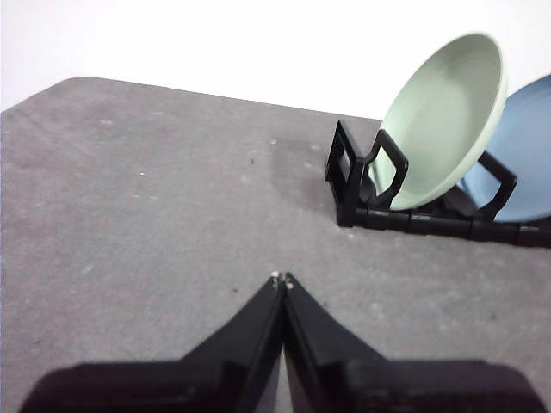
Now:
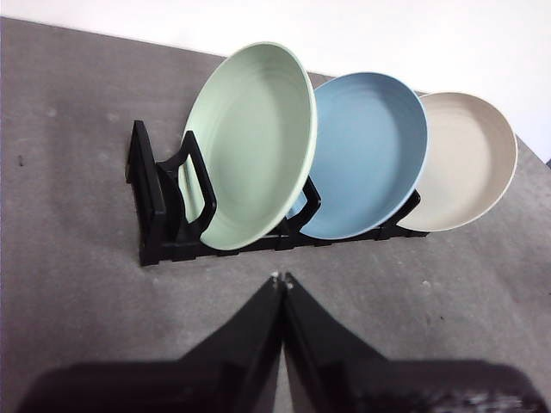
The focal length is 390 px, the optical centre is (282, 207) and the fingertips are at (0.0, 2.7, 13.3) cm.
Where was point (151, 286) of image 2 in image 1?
[346, 239]
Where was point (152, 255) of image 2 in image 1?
[347, 218]
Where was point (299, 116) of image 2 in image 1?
[490, 81]
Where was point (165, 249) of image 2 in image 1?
[358, 215]
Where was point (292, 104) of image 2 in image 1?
[483, 77]
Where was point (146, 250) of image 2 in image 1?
[342, 213]
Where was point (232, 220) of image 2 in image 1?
[418, 193]
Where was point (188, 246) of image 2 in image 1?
[378, 216]
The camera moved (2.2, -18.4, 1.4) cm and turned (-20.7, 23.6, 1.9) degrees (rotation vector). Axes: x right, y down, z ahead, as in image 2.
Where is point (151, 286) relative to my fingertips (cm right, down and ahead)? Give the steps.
Match in image 1: (346, 239)
Lens distortion: small
Without the rotation = (346, 239) rotated by (20.7, -23.6, -1.9) degrees = (179, 93)
Shift in y = 93 - 286 = -193 px
Pixels from centre = 93 - 207 = -114 px
Depth = (focal length × move down - pixels from centre × move ahead) / shift = (390 × (-18.4) - (-114) × 1.4) / (-193) = (-7176 - (-159.6)) / (-193) = -7016.4 / (-193) = 36.4 cm
Right of the camera = (x - centre x) × depth / focal length = (151 - 282) × 36.4 / 390 = -12.2 cm
Down from the camera = (y - centre y) × depth / focal length = (286 - 207) × 36.4 / 390 = 7.4 cm
From the fingertips = (right, down, depth) - fingertips = (-12.2, 7.4, 36.4) - (0.0, 2.7, 13.3) = (-12.2, 4.7, 23.1) cm
Between the fingers? no
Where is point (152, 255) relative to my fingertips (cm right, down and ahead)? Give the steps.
Match in image 1: (347, 218)
Lens distortion: small
Without the rotation = (347, 218) rotated by (20.7, -23.6, -1.9) degrees = (179, 69)
Shift in y = 69 - 255 = -186 px
Pixels from centre = 69 - 207 = -138 px
Depth = (focal length × move down - pixels from centre × move ahead) / shift = (390 × (-18.4) - (-138) × 1.4) / (-186) = (-7176 - (-193.2)) / (-186) = -6982.8 / (-186) = 37.5 cm
Right of the camera ≈ -12.4 cm
Down from the camera ≈ 4.7 cm
From the fingertips = (right, down, depth) - fingertips = (-12.4, 4.7, 37.5) - (0.0, 2.7, 13.3) = (-12.4, 2.0, 24.2) cm
Between the fingers? no
